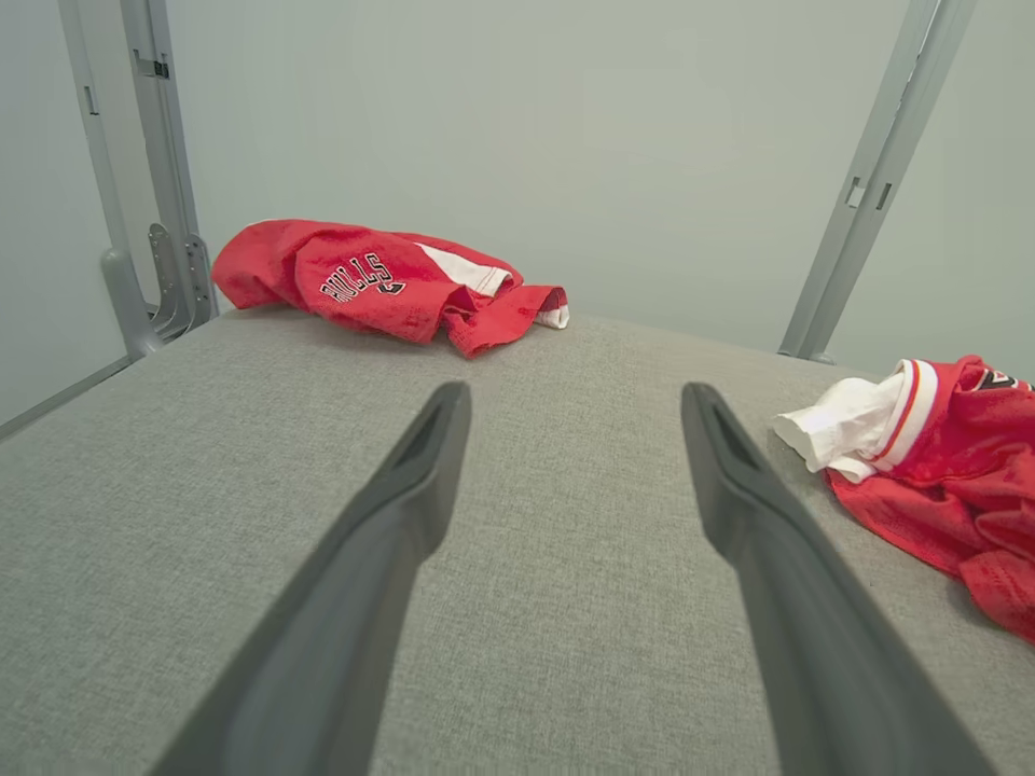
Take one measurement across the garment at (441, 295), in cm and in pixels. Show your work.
Real span ≈ 27.8 cm
Endpoints: (224, 248), (566, 322)
Span in pixels = √((566 − 224)² + (322 − 248)²) = 350 px
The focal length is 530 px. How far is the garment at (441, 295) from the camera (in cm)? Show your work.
Distance from the camera = focal length × real span ÷ span in pixels = 530 × 27.8 ÷ 350 = 42.1 cm
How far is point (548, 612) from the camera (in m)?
0.222
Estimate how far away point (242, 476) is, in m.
0.261
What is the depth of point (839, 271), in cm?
66.4
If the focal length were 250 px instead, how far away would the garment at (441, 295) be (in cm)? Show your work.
Distance from the camera = focal length × real span ÷ span in pixels = 250 × 27.8 ÷ 350 = 19.9 cm
